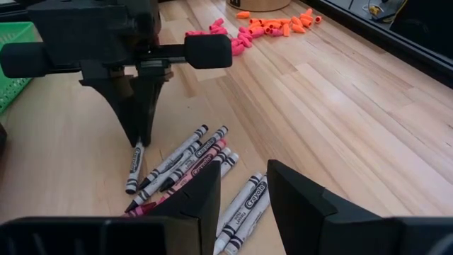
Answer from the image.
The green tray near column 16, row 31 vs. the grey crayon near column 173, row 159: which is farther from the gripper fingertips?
green tray
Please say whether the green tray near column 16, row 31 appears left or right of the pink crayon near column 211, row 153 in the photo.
left
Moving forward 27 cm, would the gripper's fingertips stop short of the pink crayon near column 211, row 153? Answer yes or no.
No.
